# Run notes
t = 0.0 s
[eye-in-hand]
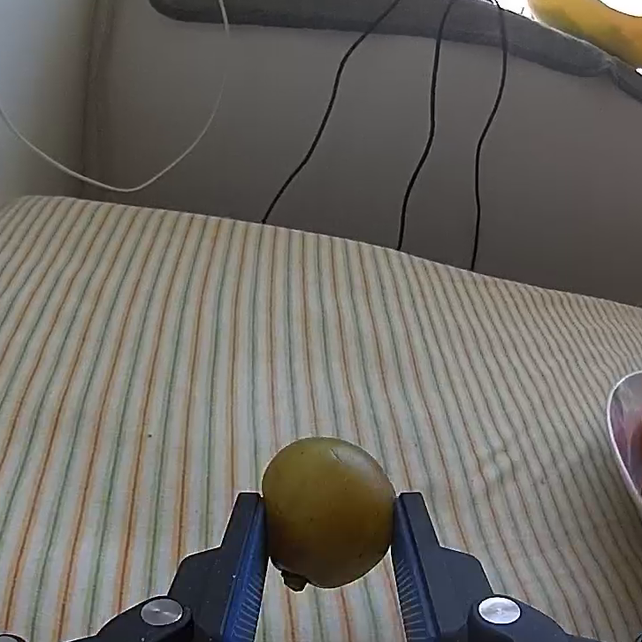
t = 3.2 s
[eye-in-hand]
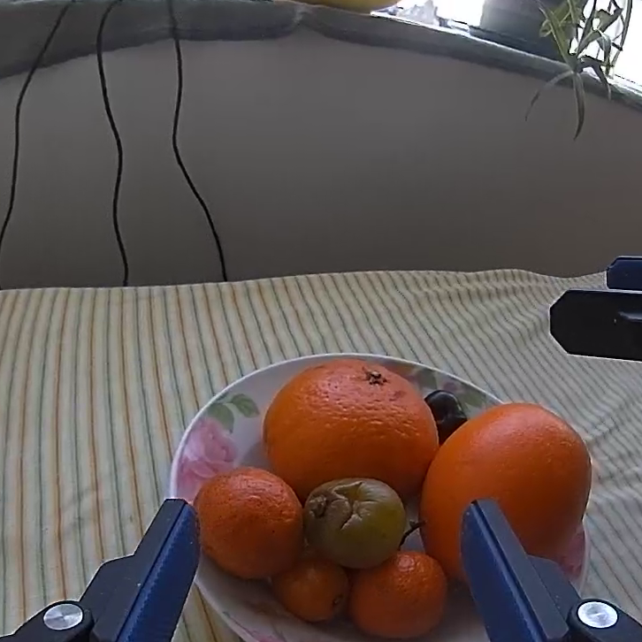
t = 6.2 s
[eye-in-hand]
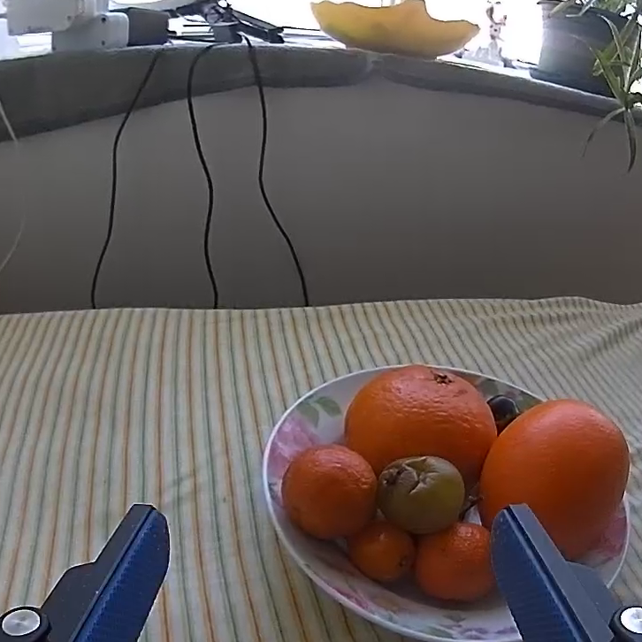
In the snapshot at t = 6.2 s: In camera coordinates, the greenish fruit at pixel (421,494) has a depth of 201 millimeters.
